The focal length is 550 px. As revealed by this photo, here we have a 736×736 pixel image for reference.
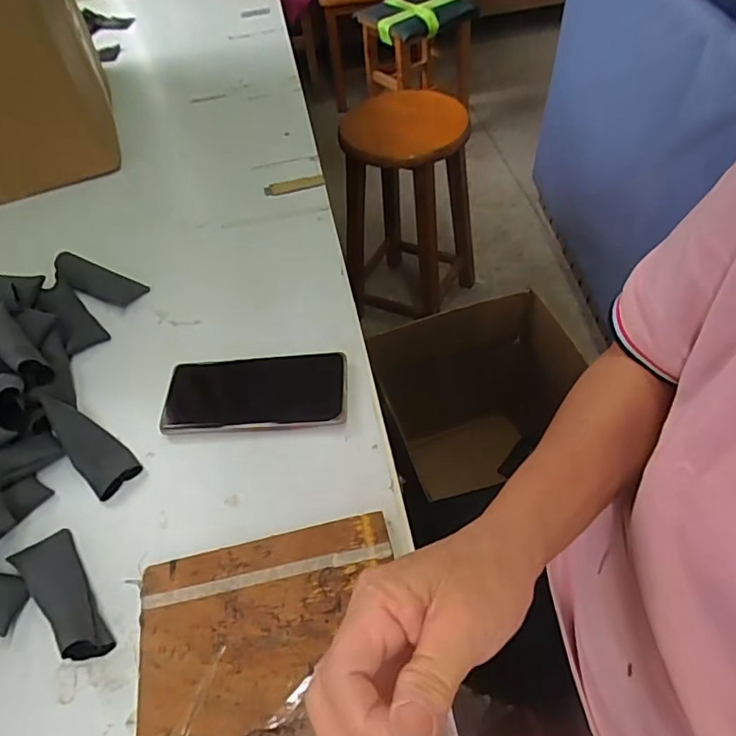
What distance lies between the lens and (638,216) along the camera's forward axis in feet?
5.33

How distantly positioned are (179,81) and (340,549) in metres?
1.01

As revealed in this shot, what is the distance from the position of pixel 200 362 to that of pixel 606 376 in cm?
35.6

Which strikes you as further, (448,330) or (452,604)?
(448,330)

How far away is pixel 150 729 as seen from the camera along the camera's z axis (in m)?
0.34

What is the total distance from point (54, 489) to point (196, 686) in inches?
8.34

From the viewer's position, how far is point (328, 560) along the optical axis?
1.287ft

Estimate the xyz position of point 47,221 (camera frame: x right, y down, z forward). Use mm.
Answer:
(-433, -198, 747)

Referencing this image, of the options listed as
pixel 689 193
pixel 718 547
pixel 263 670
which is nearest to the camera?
pixel 718 547

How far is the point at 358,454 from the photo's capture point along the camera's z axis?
1.504 feet

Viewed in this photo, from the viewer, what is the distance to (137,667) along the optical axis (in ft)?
1.19

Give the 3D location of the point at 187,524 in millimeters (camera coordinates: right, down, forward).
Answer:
(-141, 123, 431)

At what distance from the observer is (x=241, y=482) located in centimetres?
44.8

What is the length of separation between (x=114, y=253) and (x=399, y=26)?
4.248 feet

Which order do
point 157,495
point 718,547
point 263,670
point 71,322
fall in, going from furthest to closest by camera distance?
point 71,322, point 157,495, point 263,670, point 718,547

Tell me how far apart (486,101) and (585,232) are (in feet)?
2.63

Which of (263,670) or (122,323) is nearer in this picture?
(263,670)

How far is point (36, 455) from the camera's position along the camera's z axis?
46.5cm

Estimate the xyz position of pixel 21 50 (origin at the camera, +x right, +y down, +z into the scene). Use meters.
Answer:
(-0.384, -0.352, 0.613)

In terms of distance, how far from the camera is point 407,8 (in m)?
1.63

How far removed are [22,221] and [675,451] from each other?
31.70 inches

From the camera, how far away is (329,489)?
17.31 inches

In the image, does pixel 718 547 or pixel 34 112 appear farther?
pixel 34 112
